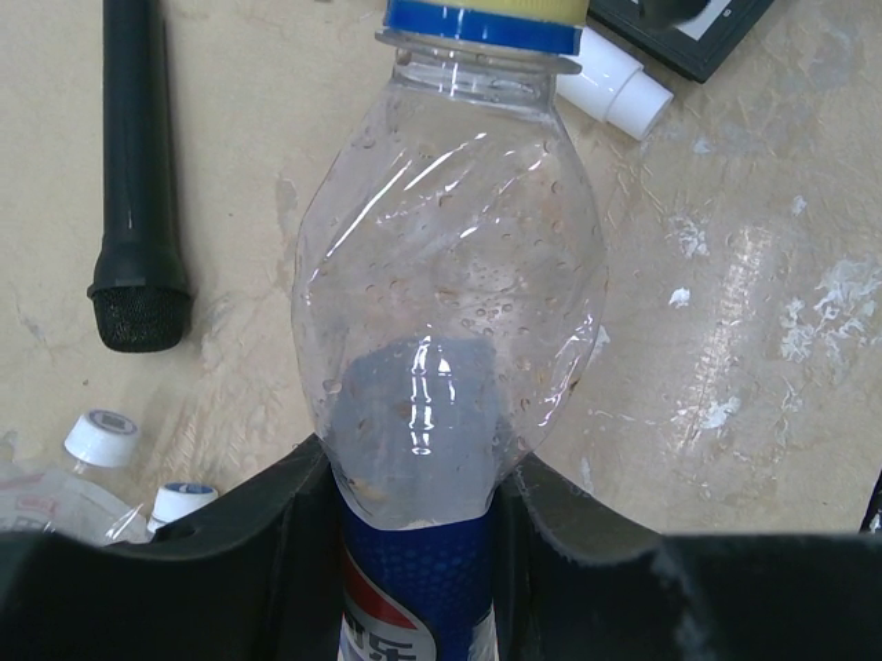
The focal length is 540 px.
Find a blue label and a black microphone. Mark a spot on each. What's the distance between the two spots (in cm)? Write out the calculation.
Blue label: at (418, 584), depth: about 10.0 cm
Black microphone: at (139, 295), depth: about 27.8 cm
Offset across the image: about 16.9 cm
Depth offset = 27.8 - 10.0 = 17.8 cm
Distance = sqrt(offset across the image^2 + depth offset^2) = sqrt(16.9^2 + 17.8^2) = 24.5 cm
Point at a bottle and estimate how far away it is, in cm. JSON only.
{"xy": [448, 296], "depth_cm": 8.4}
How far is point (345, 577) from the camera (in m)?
0.11
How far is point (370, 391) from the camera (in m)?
0.09
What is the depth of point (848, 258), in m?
0.25
